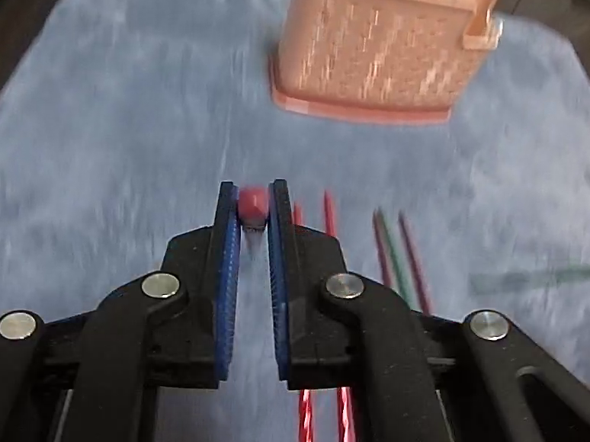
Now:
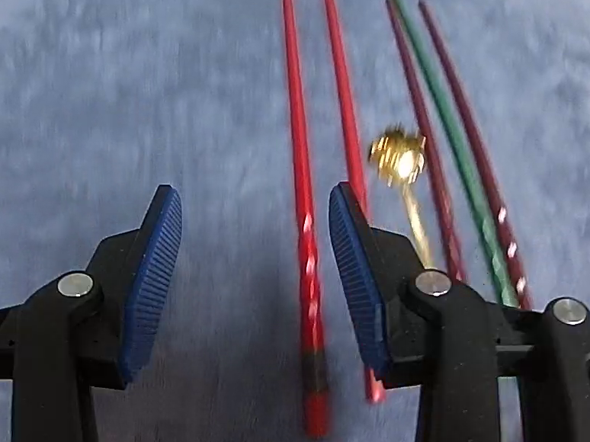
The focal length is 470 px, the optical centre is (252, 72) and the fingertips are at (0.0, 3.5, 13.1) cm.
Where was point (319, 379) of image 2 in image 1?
out of view
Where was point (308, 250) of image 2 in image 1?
[306, 409]
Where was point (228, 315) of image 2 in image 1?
out of view
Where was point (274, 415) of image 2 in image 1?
out of view
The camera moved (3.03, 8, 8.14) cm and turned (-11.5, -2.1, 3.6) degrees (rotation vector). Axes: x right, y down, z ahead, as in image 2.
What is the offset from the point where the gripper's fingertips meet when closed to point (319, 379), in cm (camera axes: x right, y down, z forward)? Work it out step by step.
Match in image 1: out of view, so can't triangulate
Depth by eye ≈ 16.1 cm
Right of the camera ≈ 2.7 cm
Down from the camera ≈ 12.6 cm
Offset = (right, down, depth) − fingertips = (2.7, 12.6, 16.1) − (0.0, 3.5, 13.1) = (2.7, 9.1, 3.0) cm
Between the fingers? no
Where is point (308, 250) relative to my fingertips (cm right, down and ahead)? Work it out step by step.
Match in image 1: (306, 409)
Lens distortion: too large to triangulate
Depth by eye ≈ 19.2 cm
Right of the camera ≈ 2.4 cm
Down from the camera ≈ 7.7 cm
Offset = (right, down, depth) − fingertips = (2.4, 7.7, 19.2) − (0.0, 3.5, 13.1) = (2.4, 4.2, 6.1) cm
Between the fingers? no
